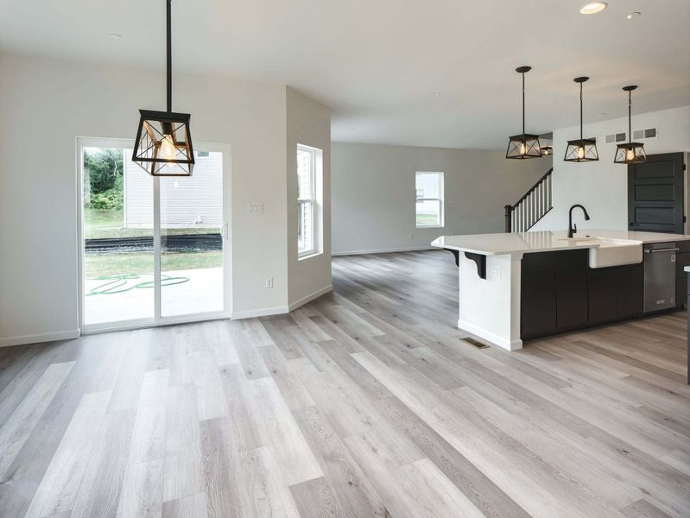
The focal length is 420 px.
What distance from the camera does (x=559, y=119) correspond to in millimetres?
7500

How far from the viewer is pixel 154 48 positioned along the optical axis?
151 inches

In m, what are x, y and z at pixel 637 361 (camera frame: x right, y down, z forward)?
(2.43, 0.85, 3.51)

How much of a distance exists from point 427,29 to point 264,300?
335 cm

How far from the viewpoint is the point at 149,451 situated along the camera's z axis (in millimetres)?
2281

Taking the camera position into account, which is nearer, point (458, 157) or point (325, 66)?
point (325, 66)

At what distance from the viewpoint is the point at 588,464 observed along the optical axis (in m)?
2.10

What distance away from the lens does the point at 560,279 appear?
409 cm

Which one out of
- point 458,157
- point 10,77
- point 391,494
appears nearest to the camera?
point 391,494

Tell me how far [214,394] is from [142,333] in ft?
6.33

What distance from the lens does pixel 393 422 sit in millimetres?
2559

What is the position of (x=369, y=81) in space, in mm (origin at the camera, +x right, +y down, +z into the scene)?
(290, -2125, 5059)

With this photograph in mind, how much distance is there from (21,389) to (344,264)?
665cm

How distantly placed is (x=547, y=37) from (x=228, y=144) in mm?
3377

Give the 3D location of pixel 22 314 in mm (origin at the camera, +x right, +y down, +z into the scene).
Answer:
(-3187, 550, 4168)

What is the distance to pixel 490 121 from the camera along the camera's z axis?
7629 millimetres

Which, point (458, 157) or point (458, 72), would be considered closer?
point (458, 72)

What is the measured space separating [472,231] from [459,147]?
8.05 feet

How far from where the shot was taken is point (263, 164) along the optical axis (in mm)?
5016

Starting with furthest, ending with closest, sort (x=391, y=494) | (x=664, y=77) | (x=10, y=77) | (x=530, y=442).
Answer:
(x=664, y=77), (x=10, y=77), (x=530, y=442), (x=391, y=494)

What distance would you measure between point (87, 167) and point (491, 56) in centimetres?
429

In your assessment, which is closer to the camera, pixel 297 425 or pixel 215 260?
pixel 297 425

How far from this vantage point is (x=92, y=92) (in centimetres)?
427
